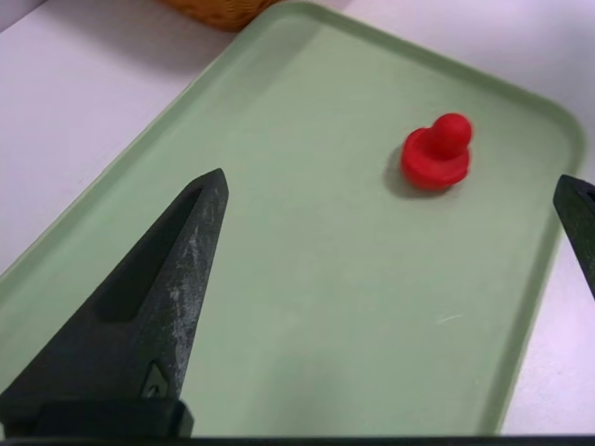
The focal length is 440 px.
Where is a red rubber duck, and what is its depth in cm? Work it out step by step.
Pixel: (434, 160)
Endpoints: (432, 189), (438, 118)
Apparent size = √((438 − 432)² + (189 − 118)²) = 71 px
Real size ≈ 4.5 cm
Depth = focal length × real size ÷ apparent size = 440 × 4.5 ÷ 71 = 27.9 cm
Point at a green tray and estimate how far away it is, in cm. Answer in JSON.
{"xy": [376, 280], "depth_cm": 26.2}
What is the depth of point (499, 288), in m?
0.27
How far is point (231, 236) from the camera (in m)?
0.27
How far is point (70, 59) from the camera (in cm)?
33.2
